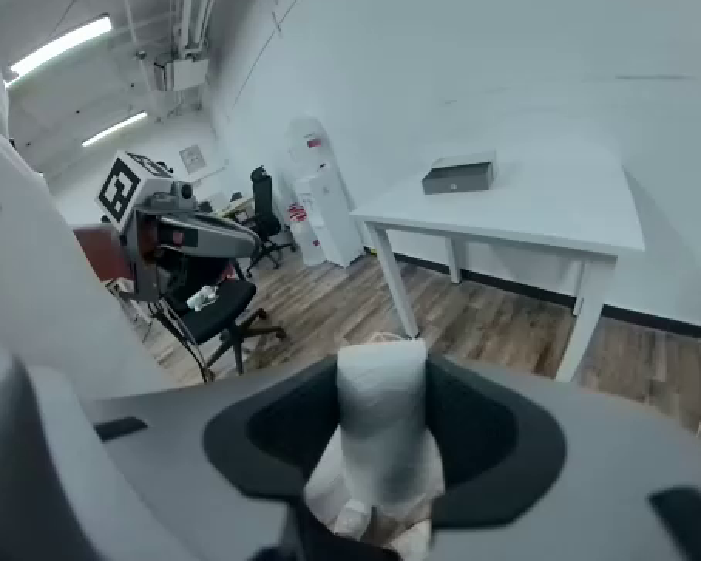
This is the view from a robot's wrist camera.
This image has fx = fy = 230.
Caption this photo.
A gripper holds a white object in a room with a white table, office chairs and a wood-look floor.

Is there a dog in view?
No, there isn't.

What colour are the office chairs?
Black

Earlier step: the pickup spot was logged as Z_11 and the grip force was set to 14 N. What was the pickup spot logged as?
The pickup spot was logged as Z_11.

Kindly provide the distance between the surface at x=476, y=334 and the small white roll at x=380, y=414. Report lengths in cm. A rough figure will do.
117 centimeters

